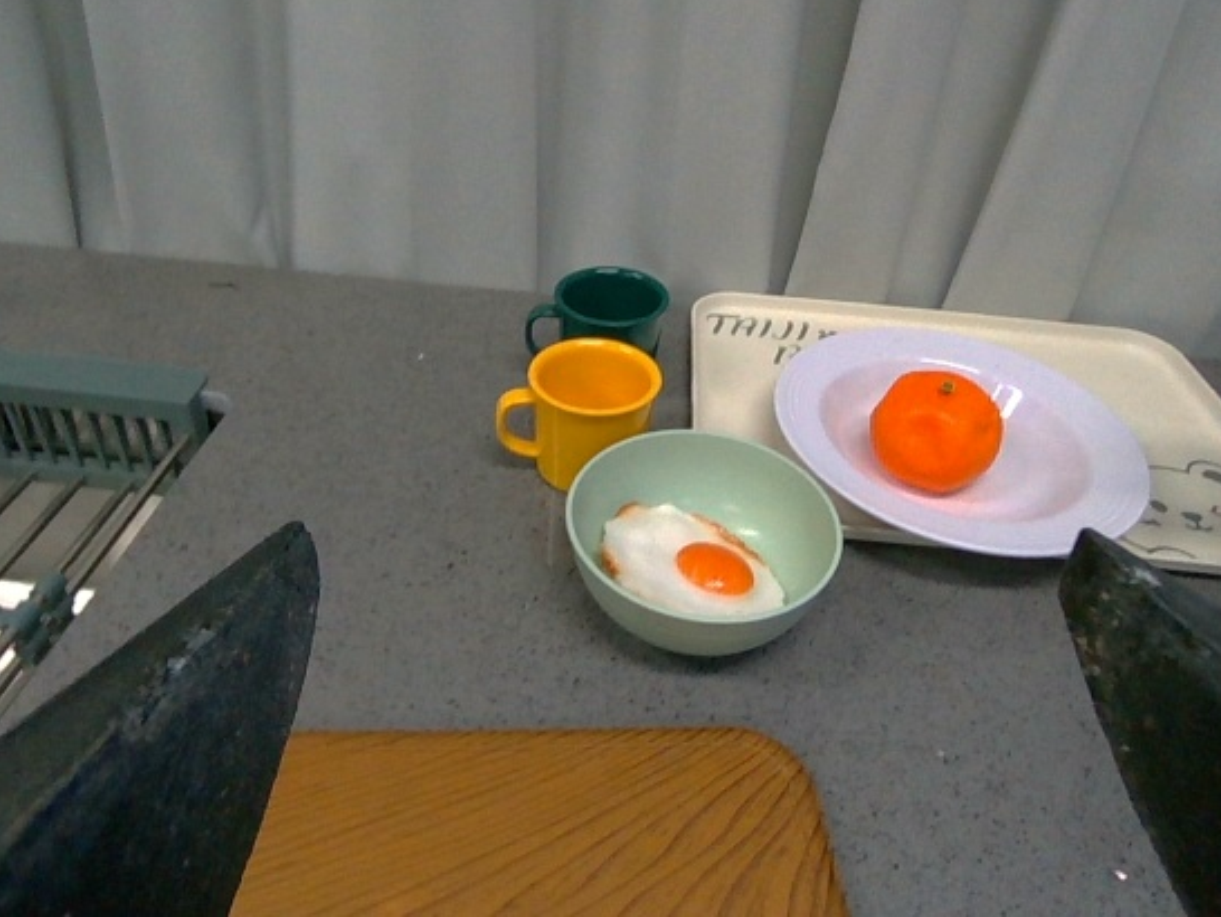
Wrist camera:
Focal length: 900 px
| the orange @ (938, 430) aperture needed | 7.2 centimeters |
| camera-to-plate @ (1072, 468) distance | 56.5 centimeters |
